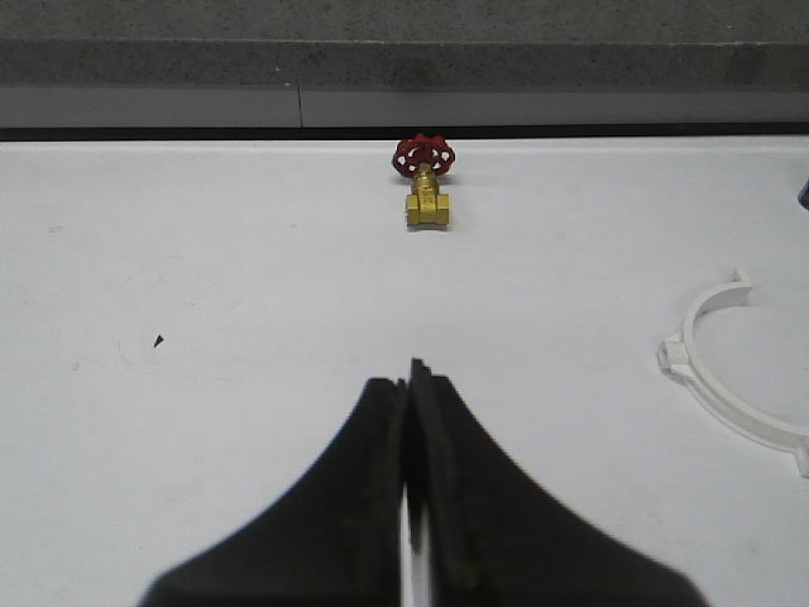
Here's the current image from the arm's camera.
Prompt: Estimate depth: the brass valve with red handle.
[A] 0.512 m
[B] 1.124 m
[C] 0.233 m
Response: A

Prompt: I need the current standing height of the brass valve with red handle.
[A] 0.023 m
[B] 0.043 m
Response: B

